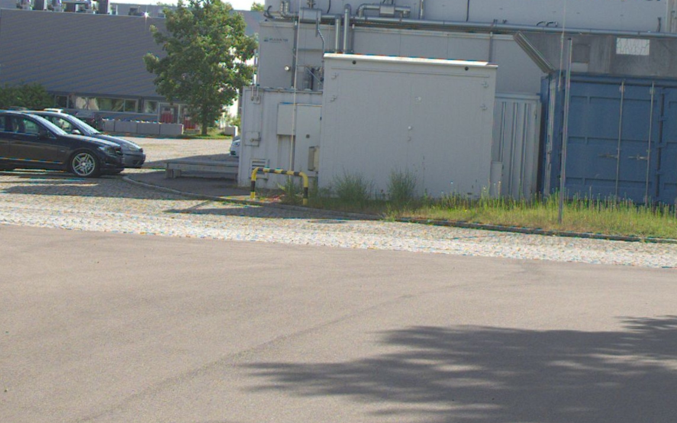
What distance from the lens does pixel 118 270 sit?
1760 cm

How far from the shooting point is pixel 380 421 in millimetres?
9928

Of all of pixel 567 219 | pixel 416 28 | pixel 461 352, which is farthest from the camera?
pixel 416 28

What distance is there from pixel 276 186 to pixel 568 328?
25509 mm

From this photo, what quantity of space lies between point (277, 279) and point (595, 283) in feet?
13.7

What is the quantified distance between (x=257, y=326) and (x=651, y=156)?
2423 cm

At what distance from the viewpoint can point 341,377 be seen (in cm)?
1132

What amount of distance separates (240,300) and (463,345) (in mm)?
2526

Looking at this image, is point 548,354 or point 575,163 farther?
point 575,163

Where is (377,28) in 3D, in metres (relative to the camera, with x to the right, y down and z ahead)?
(0.82, -3.84, 42.83)

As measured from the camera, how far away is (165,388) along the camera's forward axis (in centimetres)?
1061

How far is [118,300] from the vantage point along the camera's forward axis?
1463 centimetres

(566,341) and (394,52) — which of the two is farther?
(394,52)

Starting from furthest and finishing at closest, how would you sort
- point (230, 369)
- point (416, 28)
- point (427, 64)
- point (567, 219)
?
point (416, 28), point (427, 64), point (567, 219), point (230, 369)

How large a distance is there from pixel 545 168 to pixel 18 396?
98.0 ft

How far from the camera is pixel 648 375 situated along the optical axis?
1223cm

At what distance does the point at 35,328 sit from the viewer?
12.8 metres

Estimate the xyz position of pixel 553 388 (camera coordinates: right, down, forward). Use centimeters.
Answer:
(121, 99, 1149)

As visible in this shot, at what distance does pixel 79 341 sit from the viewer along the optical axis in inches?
482

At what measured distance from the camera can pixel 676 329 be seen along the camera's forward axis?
15207mm

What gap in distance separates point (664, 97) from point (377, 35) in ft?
26.5

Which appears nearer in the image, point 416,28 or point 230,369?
point 230,369

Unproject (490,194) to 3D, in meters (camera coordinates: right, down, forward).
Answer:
(2.73, -0.31, 36.36)
